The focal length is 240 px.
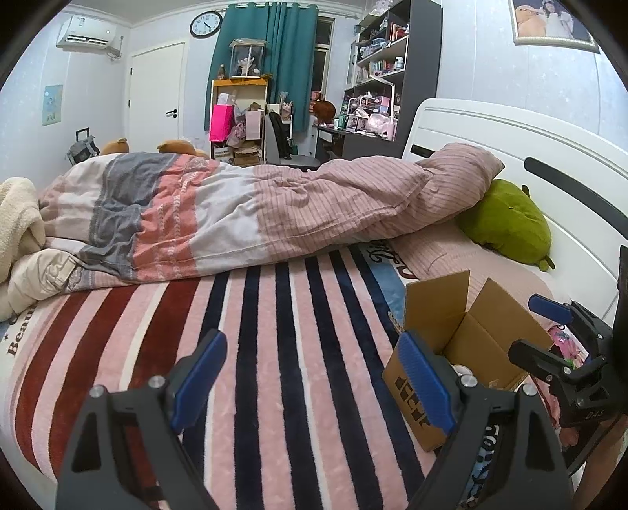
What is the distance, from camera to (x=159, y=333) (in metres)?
0.352

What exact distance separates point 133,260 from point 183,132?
2.746 metres

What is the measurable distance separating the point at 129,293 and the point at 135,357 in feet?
0.589

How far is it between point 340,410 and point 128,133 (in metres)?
3.613

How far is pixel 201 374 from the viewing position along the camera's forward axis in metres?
0.083

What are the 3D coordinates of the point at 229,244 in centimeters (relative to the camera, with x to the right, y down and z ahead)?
(-18.2, -4.4, 49.9)

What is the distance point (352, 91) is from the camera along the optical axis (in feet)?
6.812

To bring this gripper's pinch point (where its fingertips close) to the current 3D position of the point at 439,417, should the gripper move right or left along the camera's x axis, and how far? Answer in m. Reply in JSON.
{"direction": "right", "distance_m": 0.046}

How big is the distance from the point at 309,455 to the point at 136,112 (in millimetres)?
3608

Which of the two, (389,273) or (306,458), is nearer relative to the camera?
(306,458)

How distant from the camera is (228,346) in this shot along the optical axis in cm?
36.4

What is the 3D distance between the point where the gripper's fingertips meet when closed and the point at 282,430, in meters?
0.226

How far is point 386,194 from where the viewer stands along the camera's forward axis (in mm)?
522

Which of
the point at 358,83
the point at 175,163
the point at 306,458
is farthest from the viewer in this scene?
the point at 358,83

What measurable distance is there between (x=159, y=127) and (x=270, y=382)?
3.253 meters

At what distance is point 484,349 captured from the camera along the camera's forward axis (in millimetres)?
282

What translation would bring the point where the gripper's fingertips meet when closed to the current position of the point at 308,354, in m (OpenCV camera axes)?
(-0.007, 0.110, 0.244)

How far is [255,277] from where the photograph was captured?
0.527m

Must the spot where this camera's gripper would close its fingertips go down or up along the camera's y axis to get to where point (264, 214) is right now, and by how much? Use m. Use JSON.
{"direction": "up", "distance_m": 0.150}

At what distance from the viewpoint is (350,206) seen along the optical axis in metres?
0.538

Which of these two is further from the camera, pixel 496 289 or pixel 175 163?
pixel 175 163

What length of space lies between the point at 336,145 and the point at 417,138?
1.955 ft

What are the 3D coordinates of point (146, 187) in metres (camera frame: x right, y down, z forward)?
(-0.448, -0.210, 0.508)

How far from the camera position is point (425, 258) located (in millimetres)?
572

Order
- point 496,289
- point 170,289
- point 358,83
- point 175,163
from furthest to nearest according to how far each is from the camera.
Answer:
point 358,83, point 175,163, point 170,289, point 496,289

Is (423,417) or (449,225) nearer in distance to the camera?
(423,417)

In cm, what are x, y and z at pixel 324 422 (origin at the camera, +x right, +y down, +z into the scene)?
(1.5, 21.3, 27.6)
